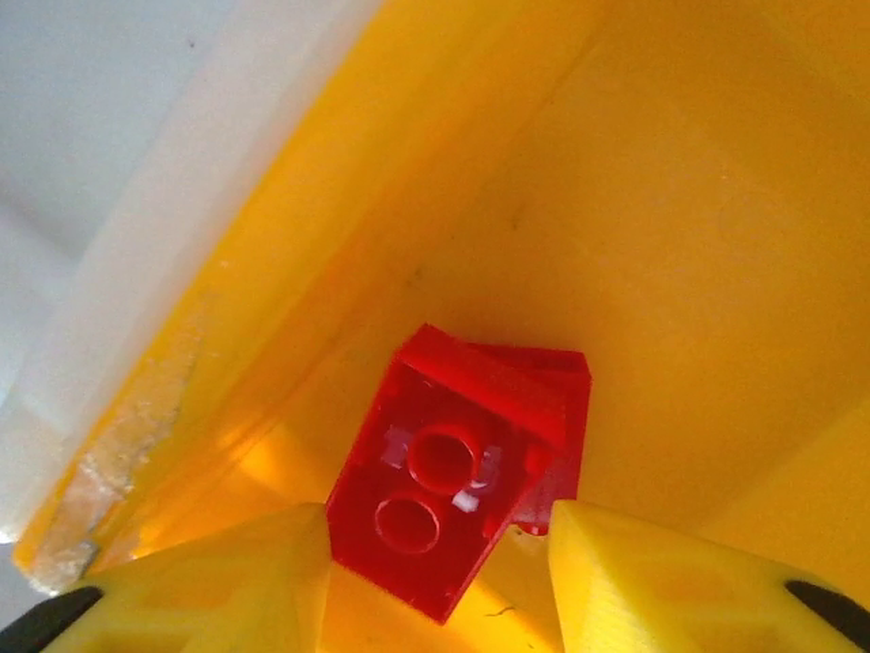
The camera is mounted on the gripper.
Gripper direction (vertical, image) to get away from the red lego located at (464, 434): down.
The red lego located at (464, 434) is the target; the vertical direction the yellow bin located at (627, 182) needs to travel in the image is down.
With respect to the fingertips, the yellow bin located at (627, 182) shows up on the right side of the frame.
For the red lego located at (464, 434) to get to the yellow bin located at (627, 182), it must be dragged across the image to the right.
